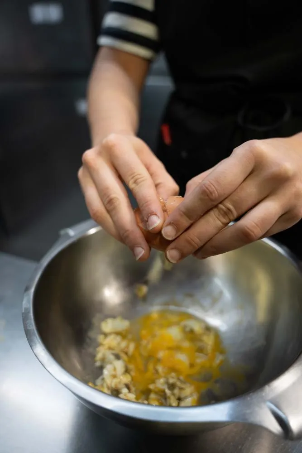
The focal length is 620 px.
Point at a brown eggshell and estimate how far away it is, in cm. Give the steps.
Location: (158, 236)
Opposite edges: (148, 244), (170, 196)
Apparent size = √((170 - 148)² + (244 - 196)²) = 53 px
Real size ≈ 4.4 cm
Distance = focal length · real size / apparent size = 620 · 4.4 / 53 = 51.5 cm
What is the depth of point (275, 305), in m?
0.57
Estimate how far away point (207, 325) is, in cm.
60.5
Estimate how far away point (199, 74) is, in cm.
68.3
